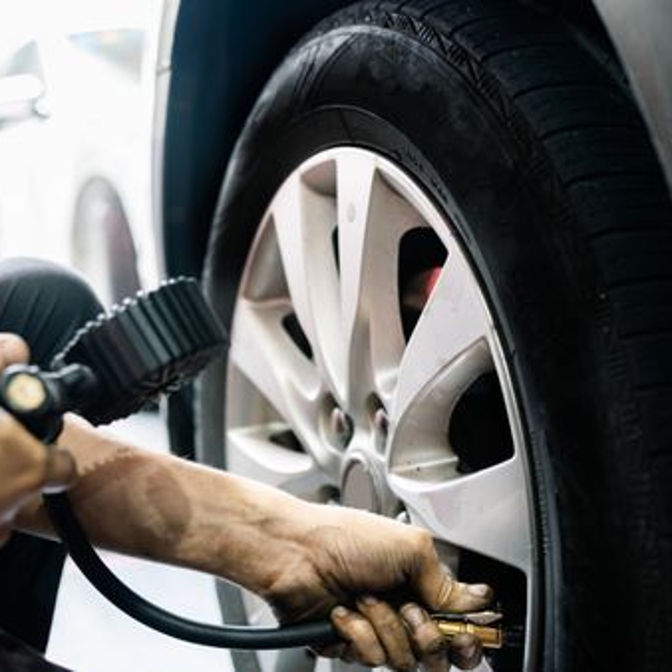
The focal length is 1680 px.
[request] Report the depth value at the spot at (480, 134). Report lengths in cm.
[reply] ~137 centimetres
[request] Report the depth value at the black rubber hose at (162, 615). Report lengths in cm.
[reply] ~129 centimetres
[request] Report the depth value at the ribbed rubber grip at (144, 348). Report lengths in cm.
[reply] ~112 centimetres
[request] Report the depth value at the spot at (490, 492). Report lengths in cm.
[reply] ~141 centimetres
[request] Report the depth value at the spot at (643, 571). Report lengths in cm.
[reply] ~123 centimetres
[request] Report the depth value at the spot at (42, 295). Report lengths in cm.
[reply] ~162 centimetres
